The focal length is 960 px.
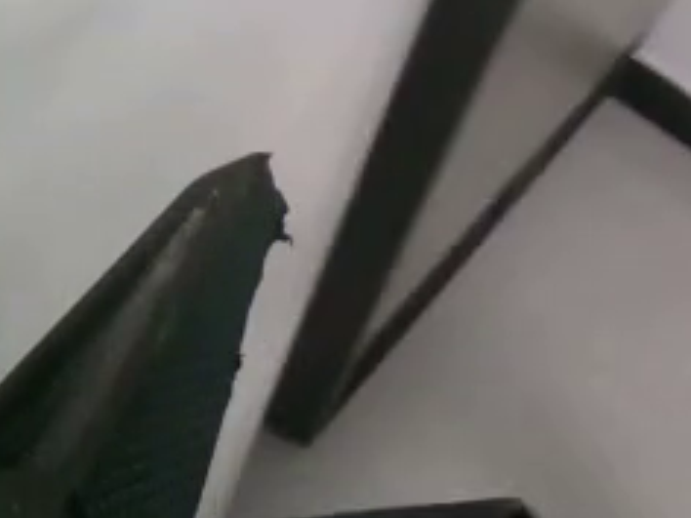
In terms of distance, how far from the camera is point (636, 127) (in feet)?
4.442

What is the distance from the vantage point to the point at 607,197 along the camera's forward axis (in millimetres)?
1242

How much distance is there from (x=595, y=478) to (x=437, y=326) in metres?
0.233

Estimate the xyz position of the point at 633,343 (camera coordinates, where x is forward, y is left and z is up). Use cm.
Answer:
(110.0, -34.3, -10.3)

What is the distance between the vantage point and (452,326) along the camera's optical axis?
1.041m

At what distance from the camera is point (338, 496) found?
2.879 ft

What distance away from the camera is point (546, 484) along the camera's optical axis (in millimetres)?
950

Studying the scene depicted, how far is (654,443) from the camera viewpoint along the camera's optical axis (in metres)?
1.019

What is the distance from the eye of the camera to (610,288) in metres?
1.144

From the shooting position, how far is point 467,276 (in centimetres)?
108.3

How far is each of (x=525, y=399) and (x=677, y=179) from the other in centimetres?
49.1

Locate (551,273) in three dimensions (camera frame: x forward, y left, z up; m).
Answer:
(1.127, -0.248, -0.018)

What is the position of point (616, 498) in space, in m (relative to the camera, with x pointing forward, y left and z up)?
(0.962, -0.280, -0.251)

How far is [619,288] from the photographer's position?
1147 millimetres
